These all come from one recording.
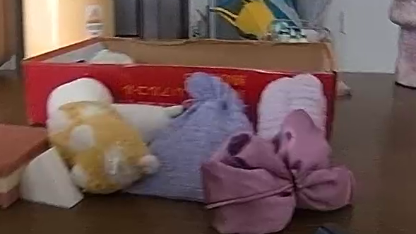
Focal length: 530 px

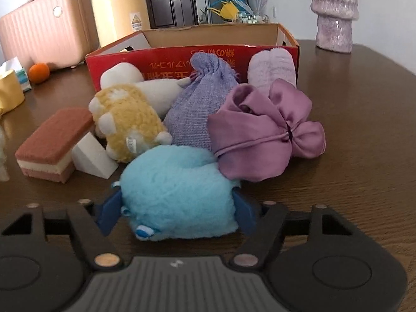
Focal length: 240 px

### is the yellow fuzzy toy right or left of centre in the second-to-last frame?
left

